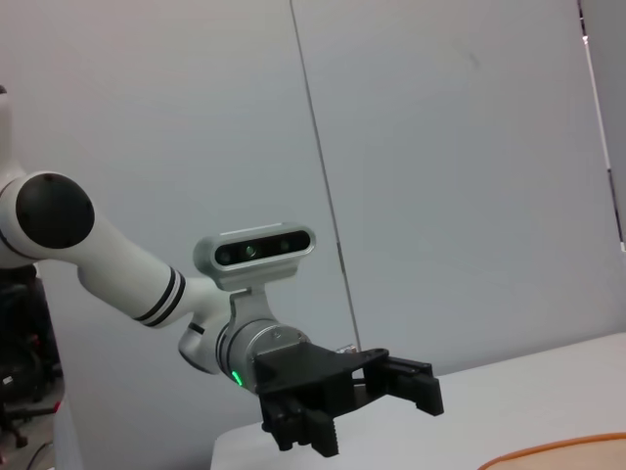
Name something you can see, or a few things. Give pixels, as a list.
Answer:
- bag (561, 450)

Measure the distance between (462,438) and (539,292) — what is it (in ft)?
0.985

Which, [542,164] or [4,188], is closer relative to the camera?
[4,188]

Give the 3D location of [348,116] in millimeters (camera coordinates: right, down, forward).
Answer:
(42, -172, 849)

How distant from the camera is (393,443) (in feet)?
2.383

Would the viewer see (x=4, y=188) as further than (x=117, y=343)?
No

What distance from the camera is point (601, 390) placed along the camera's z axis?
76.3 centimetres

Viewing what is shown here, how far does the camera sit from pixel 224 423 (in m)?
0.868

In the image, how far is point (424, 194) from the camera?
87.2cm

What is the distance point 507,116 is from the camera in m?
0.871

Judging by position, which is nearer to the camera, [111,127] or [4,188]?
[4,188]

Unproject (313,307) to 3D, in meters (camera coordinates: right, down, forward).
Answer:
(-0.009, 0.106, 0.873)

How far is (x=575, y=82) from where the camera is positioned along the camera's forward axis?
2.873 feet

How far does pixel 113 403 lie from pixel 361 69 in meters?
0.591

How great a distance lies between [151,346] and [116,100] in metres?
0.345

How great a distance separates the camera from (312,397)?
1.367 feet

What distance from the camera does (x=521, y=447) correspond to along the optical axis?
66.4 cm

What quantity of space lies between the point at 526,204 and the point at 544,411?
0.307 metres
